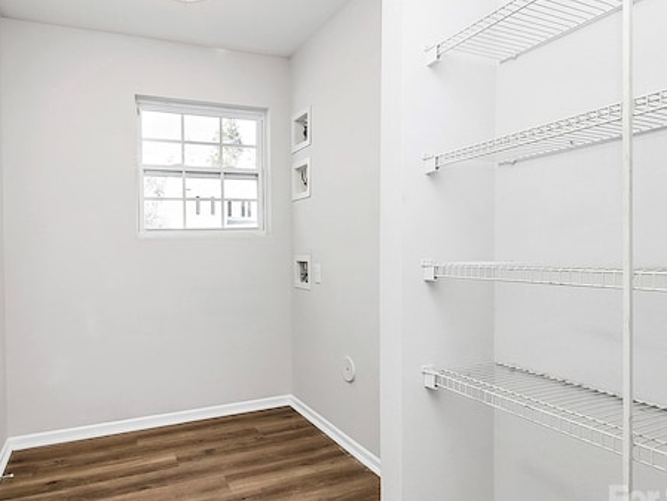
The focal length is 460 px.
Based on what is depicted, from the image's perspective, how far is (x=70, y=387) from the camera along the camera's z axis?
2697mm

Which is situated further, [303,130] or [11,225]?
[303,130]

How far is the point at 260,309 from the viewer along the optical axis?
3270 mm

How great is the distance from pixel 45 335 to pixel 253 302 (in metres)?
1.33

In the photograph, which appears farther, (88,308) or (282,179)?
(282,179)

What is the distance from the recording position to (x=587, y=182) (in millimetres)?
1537

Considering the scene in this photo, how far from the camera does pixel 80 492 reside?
211 cm

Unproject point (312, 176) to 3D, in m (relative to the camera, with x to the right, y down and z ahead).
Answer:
(-0.15, -0.48, 3.01)

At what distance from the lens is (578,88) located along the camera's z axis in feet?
5.09

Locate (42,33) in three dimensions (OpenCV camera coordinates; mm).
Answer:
(-1749, -1302, 2622)

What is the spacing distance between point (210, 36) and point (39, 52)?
1029 mm

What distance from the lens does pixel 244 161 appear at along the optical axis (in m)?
3.33

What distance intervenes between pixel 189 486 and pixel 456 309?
1565mm

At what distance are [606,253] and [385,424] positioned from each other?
0.92 m

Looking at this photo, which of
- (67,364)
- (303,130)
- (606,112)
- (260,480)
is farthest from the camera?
(303,130)

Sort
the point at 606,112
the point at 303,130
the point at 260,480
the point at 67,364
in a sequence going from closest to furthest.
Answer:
the point at 606,112 → the point at 260,480 → the point at 67,364 → the point at 303,130

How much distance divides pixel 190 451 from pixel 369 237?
1594 mm

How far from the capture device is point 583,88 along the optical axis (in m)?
1.54

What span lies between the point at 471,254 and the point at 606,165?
0.50m

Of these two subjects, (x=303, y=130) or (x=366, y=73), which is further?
(x=303, y=130)

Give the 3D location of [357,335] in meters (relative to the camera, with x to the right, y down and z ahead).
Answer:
(0.12, 0.48, 2.62)

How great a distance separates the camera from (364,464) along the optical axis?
8.21ft

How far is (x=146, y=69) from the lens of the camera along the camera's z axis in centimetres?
290
